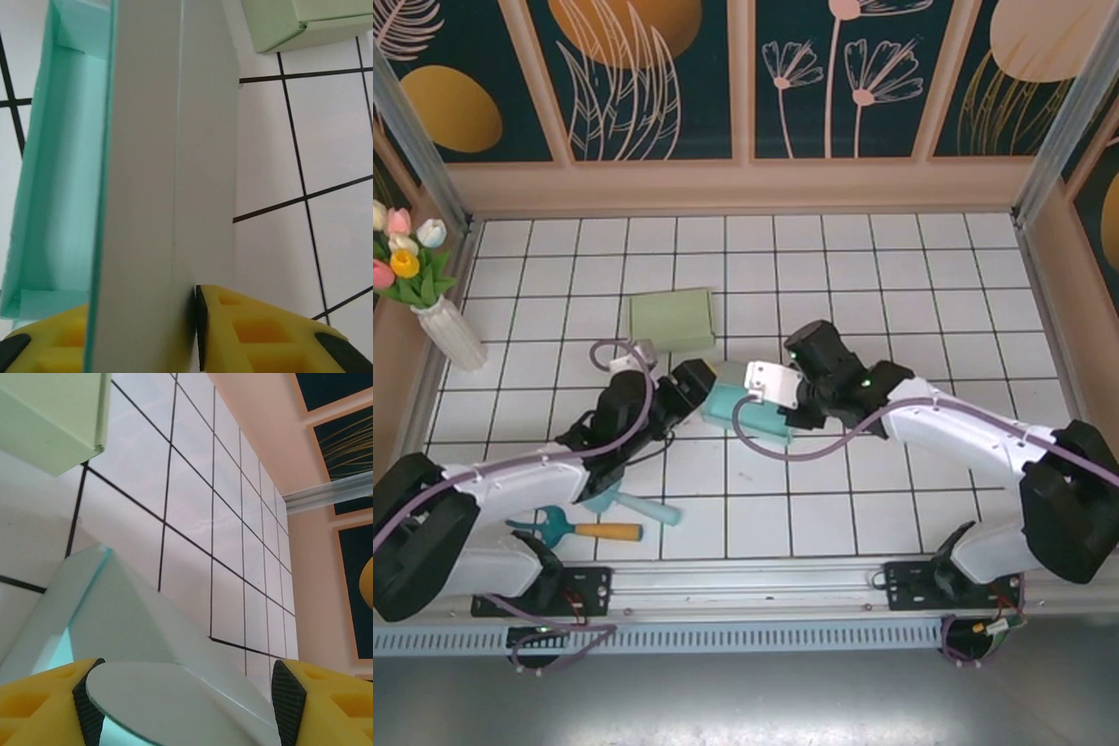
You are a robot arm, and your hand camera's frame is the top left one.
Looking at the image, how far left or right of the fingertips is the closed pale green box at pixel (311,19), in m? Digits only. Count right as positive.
0.097
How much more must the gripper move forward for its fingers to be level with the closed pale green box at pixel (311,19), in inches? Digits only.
6.6
